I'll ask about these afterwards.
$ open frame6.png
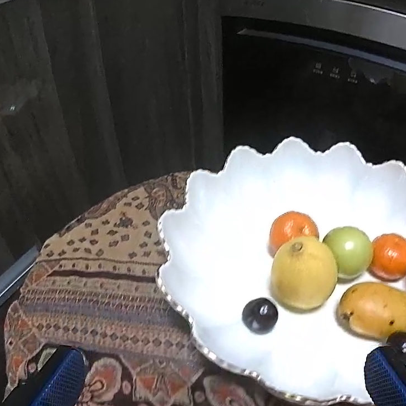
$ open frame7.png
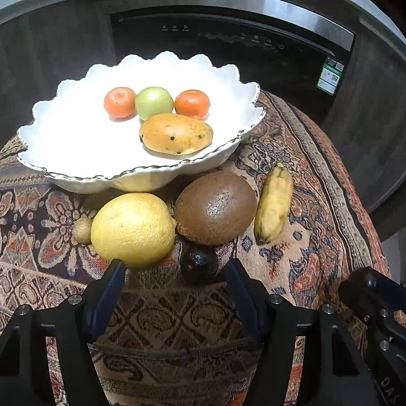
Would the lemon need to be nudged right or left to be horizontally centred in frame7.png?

right

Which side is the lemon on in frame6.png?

right

